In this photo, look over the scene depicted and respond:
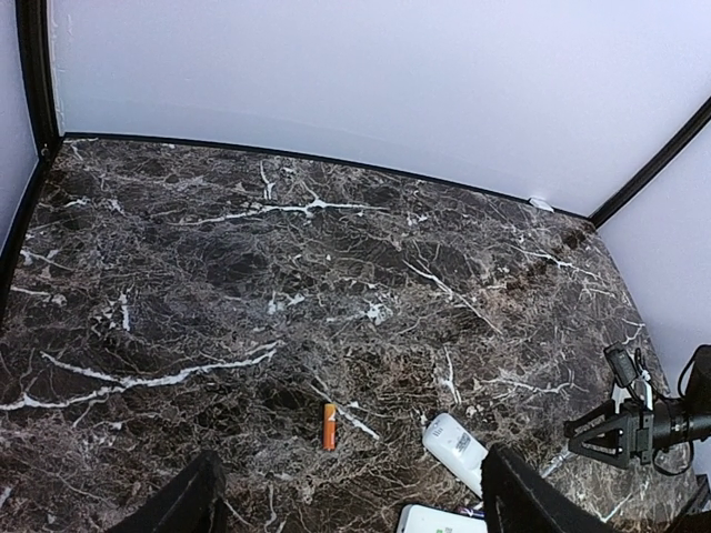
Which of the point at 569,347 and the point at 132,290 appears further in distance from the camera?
the point at 569,347

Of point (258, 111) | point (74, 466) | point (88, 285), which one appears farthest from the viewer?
point (258, 111)

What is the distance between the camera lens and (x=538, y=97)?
0.533 metres

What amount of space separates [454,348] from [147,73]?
0.511 m

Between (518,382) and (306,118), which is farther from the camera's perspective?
(306,118)

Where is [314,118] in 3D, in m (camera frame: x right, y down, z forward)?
(-0.044, -0.212, 0.510)

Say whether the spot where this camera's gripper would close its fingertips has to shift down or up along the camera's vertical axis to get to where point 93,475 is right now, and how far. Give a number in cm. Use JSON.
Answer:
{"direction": "down", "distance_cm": 11.4}

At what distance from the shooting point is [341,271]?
1.449 feet

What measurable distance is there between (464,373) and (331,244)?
0.730 feet

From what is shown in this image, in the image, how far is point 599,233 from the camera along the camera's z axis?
88.2 cm

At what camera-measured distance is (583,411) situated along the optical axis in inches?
18.31

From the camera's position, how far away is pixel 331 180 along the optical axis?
52.4cm

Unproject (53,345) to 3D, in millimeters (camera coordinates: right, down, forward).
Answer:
(-265, 70, 270)

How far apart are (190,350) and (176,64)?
0.338m

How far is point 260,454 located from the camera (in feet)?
0.974

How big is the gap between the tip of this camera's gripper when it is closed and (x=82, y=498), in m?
0.278

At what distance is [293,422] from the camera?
0.324m

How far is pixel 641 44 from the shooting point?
0.441 metres

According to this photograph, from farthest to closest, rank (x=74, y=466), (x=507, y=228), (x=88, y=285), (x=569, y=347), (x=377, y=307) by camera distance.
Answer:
(x=507, y=228), (x=569, y=347), (x=377, y=307), (x=88, y=285), (x=74, y=466)

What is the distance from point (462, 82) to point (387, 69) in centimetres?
12.1

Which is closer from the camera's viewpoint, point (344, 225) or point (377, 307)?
point (377, 307)

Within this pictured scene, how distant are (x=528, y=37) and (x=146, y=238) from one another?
566 mm

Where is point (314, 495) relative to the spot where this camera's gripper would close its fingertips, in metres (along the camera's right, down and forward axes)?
(-0.030, 0.145, 0.200)

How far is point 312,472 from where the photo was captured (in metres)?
0.304

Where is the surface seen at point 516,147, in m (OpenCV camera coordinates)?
(0.311, -0.221, 0.627)

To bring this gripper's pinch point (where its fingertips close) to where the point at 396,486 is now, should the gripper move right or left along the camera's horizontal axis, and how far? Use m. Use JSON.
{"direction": "right", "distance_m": 0.045}

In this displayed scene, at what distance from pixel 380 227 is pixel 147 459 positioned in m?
0.390
